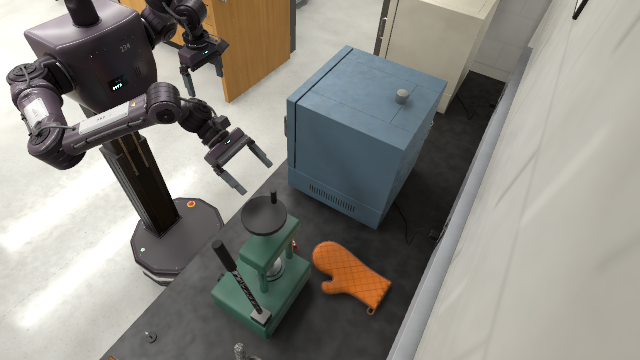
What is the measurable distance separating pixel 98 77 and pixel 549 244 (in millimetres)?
1221

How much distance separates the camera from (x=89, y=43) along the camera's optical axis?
1009 mm

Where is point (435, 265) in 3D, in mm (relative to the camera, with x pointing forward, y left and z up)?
(1052, -345, -255)

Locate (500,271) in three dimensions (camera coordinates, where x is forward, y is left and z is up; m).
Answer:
(0.532, -0.272, -0.138)

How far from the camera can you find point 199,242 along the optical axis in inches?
79.13

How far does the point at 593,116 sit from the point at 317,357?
0.960 metres

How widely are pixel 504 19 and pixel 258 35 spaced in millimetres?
1944

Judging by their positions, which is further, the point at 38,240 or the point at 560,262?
the point at 38,240

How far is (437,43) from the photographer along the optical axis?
163.9 cm

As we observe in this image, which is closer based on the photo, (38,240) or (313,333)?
(313,333)

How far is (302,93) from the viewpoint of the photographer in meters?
1.176

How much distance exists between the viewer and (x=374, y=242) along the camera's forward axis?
135.8cm

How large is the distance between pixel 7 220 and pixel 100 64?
1.968 m

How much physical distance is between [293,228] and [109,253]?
1762mm

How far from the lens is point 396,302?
1.213 m

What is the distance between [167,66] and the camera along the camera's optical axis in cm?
350.8

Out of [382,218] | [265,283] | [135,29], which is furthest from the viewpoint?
[382,218]

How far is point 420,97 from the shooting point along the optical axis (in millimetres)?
1202

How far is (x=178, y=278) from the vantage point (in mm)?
1220

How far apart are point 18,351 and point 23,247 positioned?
25.99 inches

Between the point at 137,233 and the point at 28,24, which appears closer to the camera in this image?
the point at 137,233

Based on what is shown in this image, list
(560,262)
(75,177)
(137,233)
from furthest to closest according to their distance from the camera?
(75,177) → (137,233) → (560,262)

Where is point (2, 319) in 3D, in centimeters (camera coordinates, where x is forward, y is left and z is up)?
(192.8, 173.6, -76.3)
